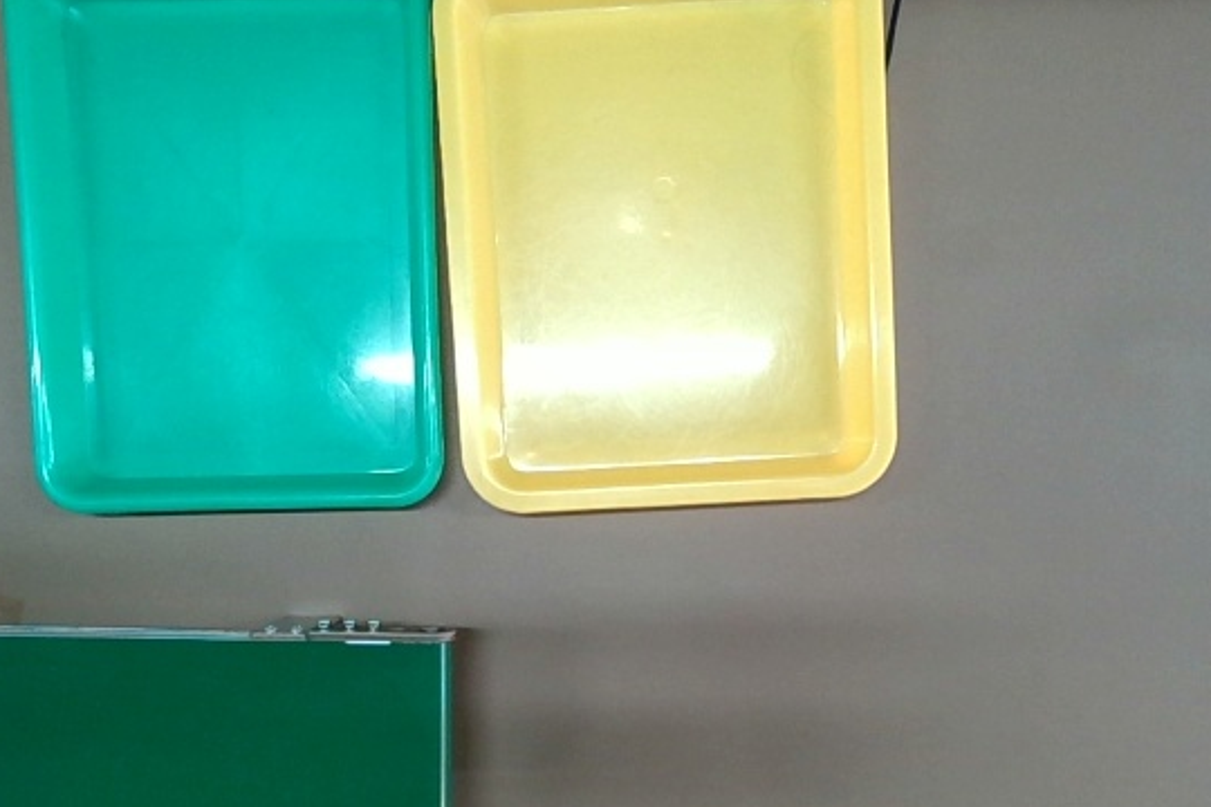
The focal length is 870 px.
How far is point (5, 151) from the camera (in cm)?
54.1
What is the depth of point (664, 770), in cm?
56.6
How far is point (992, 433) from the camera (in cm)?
55.1
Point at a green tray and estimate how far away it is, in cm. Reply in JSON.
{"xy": [225, 144], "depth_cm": 54.1}
